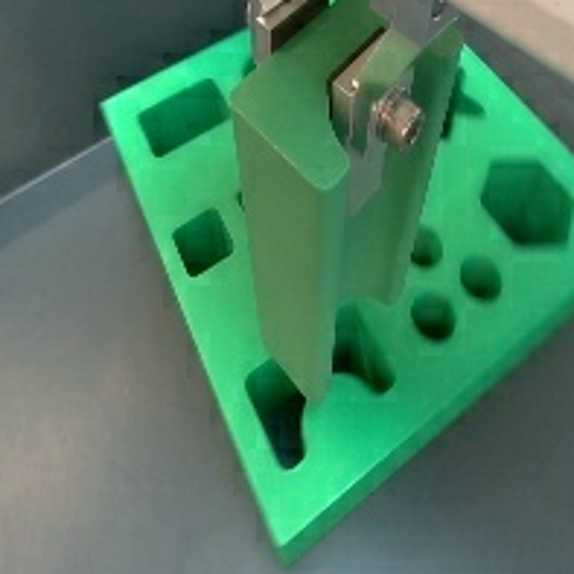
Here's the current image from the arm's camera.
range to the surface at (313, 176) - 105 mm
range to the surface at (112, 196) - 321 mm
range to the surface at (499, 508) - 234 mm
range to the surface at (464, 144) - 268 mm
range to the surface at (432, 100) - 134 mm
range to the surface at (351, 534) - 230 mm
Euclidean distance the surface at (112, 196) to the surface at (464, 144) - 237 mm
